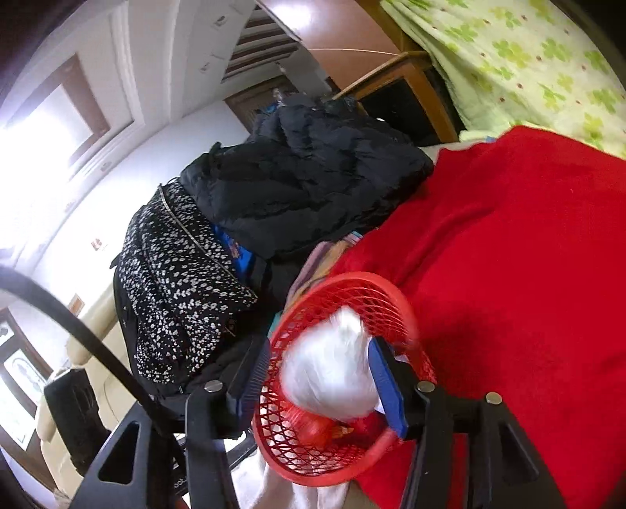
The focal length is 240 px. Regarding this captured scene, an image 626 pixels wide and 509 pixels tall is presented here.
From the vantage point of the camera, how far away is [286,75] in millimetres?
3790

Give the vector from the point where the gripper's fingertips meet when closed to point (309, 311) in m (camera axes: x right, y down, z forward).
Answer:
(-0.011, 0.012, 0.205)

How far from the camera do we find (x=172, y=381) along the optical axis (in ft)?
1.618

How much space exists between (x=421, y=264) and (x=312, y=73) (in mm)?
5759

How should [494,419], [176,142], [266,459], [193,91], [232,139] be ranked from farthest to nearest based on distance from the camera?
[232,139], [176,142], [193,91], [266,459], [494,419]

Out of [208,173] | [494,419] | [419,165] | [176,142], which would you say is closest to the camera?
[494,419]

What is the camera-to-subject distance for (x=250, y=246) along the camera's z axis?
484 mm

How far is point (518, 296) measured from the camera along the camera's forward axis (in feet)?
0.815

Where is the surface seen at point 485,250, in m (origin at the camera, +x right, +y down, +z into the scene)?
(0.295, -0.045, 0.345)

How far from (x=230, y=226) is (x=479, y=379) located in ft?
1.663

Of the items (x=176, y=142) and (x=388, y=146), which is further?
(x=176, y=142)

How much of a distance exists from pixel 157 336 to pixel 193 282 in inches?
8.45

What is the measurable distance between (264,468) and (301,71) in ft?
19.581

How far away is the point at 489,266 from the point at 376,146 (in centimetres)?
32.5

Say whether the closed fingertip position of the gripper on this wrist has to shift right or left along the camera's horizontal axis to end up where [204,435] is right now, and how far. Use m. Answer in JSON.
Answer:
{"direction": "left", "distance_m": 0.035}

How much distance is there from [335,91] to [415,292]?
5.721m

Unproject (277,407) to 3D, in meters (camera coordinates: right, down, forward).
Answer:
(-0.050, 0.172, 0.281)

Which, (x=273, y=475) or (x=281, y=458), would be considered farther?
(x=273, y=475)

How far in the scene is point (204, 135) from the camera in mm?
3355

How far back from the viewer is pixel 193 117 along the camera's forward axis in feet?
10.474

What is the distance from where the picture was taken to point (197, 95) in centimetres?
280.0

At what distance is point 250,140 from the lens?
0.742m

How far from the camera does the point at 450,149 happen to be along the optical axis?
0.628 meters

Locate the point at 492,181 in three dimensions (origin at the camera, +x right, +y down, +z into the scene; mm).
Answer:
(405, -220, 414)

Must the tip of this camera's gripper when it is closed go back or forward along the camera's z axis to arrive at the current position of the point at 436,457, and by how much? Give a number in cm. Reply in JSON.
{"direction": "back", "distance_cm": 8.2}

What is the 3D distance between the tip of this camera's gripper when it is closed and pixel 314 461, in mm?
183
